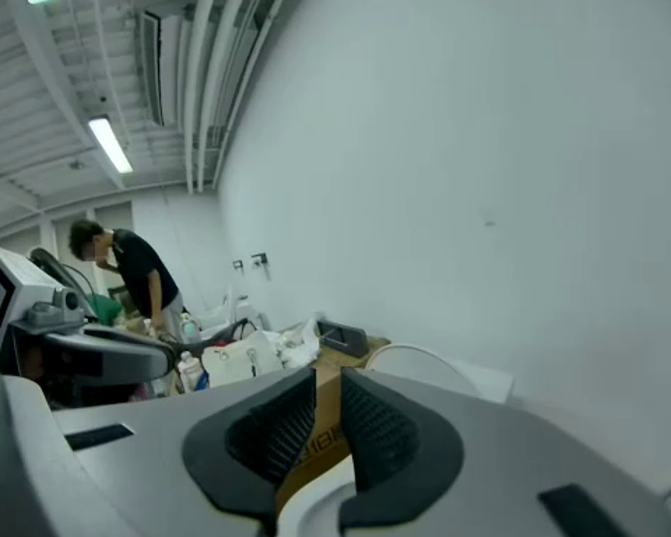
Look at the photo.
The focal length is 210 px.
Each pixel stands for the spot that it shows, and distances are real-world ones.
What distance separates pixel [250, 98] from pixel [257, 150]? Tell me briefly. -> The distance from pixel [250, 98] to pixel [257, 150] is 0.527 metres.
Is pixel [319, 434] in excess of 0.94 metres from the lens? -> No.
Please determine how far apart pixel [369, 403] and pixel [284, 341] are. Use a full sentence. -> A string stretched from pixel [369, 403] to pixel [284, 341] would measure 0.918 metres.
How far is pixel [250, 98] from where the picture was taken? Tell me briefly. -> Pixel [250, 98] sits 1.451 metres from the camera.
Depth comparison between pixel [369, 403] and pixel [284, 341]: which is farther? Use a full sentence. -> When pixel [369, 403] and pixel [284, 341] are compared by camera distance, the farther is pixel [284, 341].
